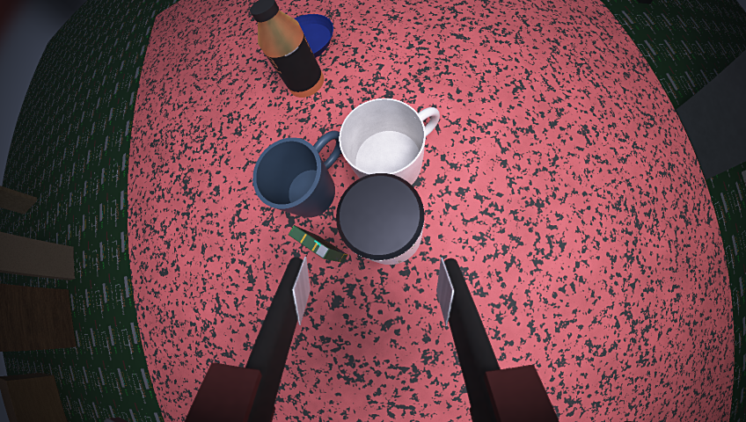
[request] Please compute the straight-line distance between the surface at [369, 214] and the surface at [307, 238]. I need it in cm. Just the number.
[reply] 7.2
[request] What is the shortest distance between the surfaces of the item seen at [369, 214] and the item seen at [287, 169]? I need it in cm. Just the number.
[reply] 3.7
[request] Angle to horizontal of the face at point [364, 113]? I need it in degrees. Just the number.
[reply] 89
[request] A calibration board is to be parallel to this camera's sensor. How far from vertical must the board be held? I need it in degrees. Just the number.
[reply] 76
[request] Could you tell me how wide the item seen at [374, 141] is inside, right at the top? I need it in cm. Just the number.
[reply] 8.4
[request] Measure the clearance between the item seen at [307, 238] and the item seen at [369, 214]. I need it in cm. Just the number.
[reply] 1.8
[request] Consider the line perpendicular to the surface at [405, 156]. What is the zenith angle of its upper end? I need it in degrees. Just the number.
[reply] 0
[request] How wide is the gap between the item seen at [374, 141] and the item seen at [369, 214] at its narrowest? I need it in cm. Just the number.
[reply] 0.7
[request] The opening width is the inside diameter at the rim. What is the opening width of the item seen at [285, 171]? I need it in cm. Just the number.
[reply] 6.9
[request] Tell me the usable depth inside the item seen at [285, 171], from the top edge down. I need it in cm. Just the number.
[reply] 7.6
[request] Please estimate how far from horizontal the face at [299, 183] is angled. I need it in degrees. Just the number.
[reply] 0
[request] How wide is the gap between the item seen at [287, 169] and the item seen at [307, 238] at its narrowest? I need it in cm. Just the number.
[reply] 1.8
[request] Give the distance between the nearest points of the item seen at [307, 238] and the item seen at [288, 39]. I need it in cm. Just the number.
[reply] 20.2
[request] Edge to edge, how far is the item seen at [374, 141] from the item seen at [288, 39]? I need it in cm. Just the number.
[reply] 11.0
